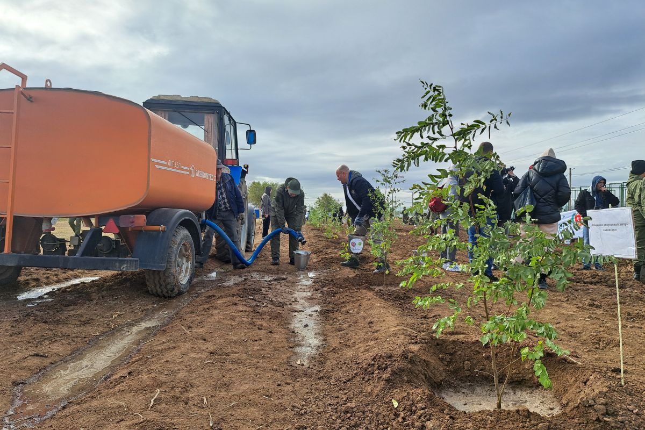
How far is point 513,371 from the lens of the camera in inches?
109

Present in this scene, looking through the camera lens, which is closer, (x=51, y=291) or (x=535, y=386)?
(x=535, y=386)

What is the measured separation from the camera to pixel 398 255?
358 inches

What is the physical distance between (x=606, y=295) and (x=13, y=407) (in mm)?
6536

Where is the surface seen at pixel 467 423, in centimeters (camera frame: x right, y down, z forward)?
(75, 108, 200)

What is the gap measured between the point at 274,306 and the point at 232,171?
428 centimetres

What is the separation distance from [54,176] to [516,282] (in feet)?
16.1

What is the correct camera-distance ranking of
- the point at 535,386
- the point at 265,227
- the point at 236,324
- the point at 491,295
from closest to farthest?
1. the point at 491,295
2. the point at 535,386
3. the point at 236,324
4. the point at 265,227

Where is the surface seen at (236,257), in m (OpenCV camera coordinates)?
(-1.67, 0.81, 7.43)

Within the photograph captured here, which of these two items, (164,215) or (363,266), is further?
(363,266)

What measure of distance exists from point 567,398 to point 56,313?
4805 mm

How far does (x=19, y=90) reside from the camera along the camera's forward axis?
171 inches

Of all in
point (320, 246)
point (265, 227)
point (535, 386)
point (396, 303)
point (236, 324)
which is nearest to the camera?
point (535, 386)

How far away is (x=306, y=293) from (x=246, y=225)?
4128mm

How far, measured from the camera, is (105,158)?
447 centimetres

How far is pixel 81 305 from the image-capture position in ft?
15.1

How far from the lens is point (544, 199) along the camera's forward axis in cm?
532

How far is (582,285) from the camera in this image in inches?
237

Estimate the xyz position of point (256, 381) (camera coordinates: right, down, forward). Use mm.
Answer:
(-440, 1115, 2572)

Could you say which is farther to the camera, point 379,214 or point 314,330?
point 379,214

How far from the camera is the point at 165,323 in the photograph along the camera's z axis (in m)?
4.07

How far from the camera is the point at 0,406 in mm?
2385

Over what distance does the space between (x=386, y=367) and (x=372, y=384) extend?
183 millimetres
